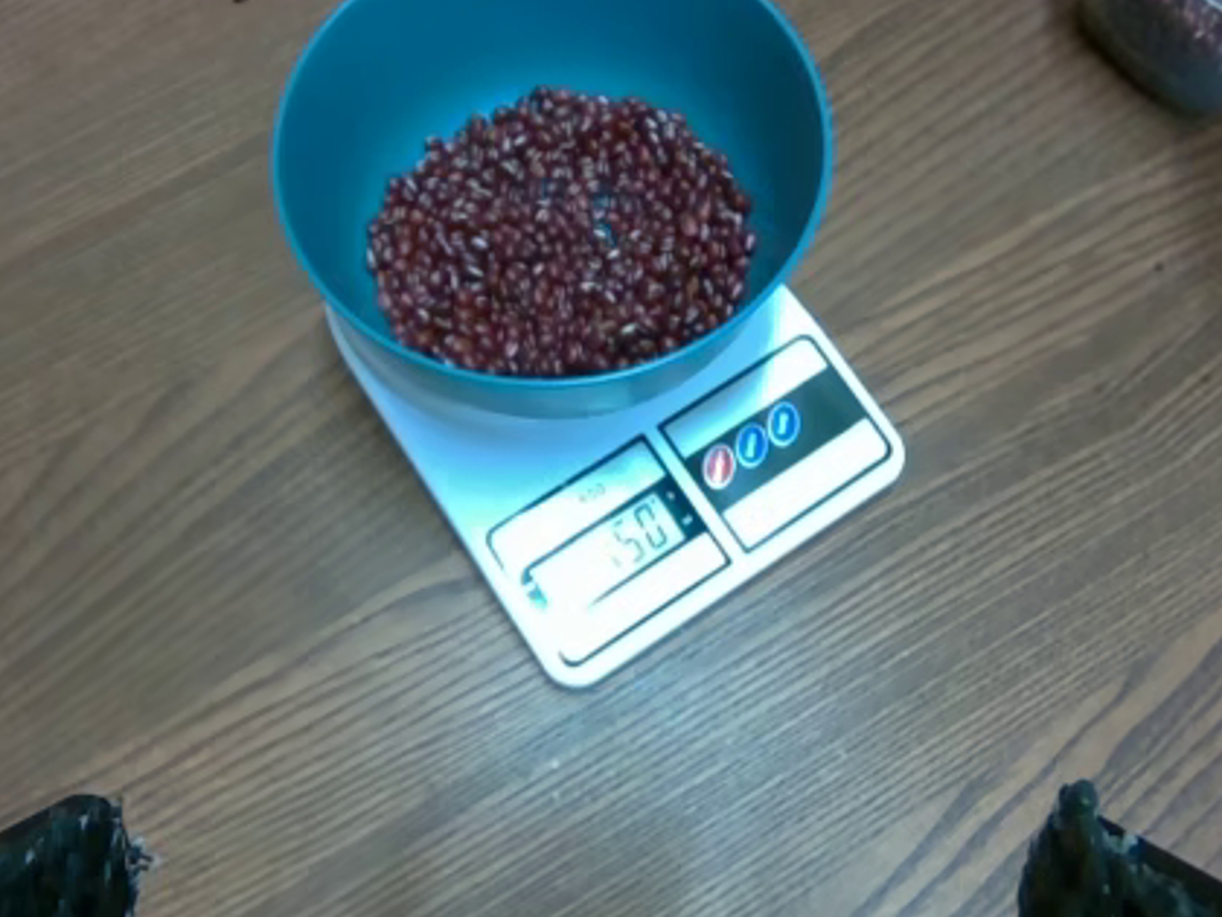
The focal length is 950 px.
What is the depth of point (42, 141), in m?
0.411
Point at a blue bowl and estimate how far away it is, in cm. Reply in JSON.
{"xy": [423, 59], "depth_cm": 33.0}
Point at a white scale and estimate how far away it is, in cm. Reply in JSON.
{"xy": [624, 510], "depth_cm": 33.2}
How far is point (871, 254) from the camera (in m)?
0.385
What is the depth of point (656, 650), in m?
0.335
